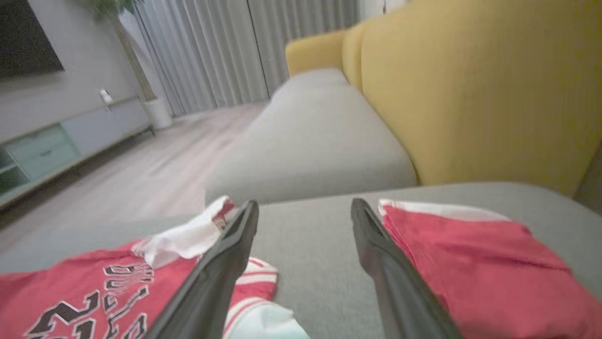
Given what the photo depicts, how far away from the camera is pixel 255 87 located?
142.85 inches

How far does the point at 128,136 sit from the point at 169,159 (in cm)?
97.0

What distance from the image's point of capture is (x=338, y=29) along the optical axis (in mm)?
3176

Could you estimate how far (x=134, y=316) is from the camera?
0.234m

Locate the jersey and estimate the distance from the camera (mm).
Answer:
(94,283), 300 mm

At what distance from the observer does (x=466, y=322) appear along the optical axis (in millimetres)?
146

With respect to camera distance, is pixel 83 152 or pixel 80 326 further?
pixel 83 152

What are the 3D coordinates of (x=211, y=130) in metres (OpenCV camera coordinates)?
(-1.008, -0.643, 2.598)

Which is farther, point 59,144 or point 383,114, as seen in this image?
point 59,144

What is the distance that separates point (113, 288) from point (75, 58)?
3.288m

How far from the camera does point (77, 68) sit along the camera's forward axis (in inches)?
91.50

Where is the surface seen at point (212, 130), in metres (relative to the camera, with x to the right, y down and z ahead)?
(-0.986, -0.639, 2.581)

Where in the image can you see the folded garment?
[470, 264]

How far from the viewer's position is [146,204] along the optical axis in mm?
1341

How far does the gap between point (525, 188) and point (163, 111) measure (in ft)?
12.236

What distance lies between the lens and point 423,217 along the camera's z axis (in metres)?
0.252

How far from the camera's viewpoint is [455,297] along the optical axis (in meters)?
0.158

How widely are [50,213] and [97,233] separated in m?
1.687

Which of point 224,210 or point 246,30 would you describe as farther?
point 246,30
